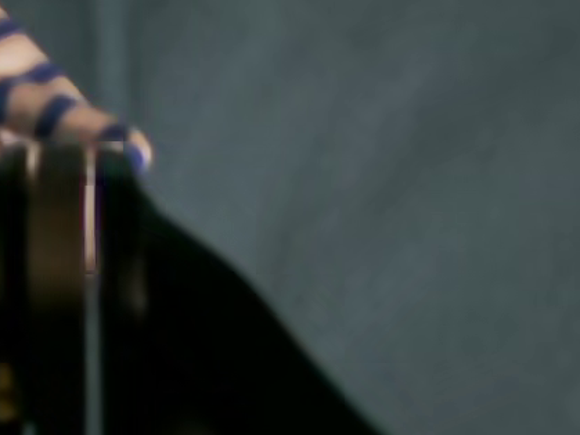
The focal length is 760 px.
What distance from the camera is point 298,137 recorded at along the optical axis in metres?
0.199

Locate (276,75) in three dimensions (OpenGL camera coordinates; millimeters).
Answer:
(-5, 36, -198)

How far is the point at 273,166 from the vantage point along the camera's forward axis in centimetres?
19.9

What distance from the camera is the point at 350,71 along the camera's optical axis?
200 millimetres

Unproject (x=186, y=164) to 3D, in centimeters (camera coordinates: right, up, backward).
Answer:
(-2.7, 1.4, -19.7)

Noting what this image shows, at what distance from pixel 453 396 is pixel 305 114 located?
0.261 ft

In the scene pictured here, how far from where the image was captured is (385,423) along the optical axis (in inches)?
8.05

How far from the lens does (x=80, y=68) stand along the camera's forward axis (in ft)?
0.632

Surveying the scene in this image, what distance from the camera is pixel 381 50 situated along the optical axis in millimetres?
200

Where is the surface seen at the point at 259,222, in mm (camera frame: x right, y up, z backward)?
(-9, -1, -199)

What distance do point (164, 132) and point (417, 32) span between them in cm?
6.5

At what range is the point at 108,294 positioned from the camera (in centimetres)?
8.7

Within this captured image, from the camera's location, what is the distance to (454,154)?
20.3cm

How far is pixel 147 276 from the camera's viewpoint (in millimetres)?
87

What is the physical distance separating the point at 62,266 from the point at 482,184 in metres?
0.139

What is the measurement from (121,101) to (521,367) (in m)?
0.119

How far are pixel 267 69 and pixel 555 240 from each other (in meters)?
0.080
